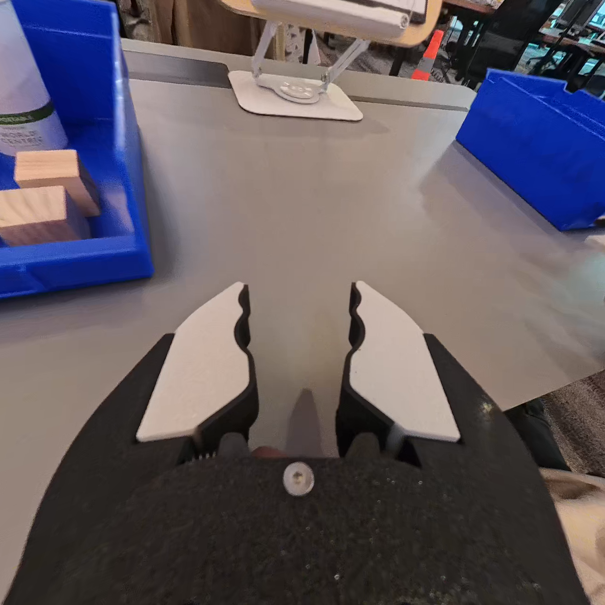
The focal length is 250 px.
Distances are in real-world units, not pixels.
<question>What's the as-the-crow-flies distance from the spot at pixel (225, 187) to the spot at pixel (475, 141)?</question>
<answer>The 3D distance between the spot at pixel (225, 187) and the spot at pixel (475, 141) comes to 0.458 meters.</answer>
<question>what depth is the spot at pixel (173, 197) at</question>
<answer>From the viewpoint of this photo, the spot at pixel (173, 197) is 0.268 meters away.</answer>
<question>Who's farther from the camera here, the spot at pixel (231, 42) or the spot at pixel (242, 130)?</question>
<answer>Of the two, the spot at pixel (231, 42) and the spot at pixel (242, 130), the farther is the spot at pixel (231, 42).</answer>
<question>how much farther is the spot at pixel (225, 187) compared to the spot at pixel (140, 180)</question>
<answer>The difference in camera distance, the spot at pixel (225, 187) minus the spot at pixel (140, 180), is 0.064 meters.</answer>
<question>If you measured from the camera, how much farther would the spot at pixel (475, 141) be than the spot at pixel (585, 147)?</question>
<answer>The depth offset of the spot at pixel (475, 141) relative to the spot at pixel (585, 147) is 0.140 meters.</answer>
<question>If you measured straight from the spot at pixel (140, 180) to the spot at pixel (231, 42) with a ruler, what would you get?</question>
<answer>The estimated distance from the spot at pixel (231, 42) to the spot at pixel (140, 180) is 1.687 meters.</answer>
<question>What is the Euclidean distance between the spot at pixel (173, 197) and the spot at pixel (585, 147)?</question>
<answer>The distance separating the spot at pixel (173, 197) and the spot at pixel (585, 147) is roughly 0.497 meters.</answer>
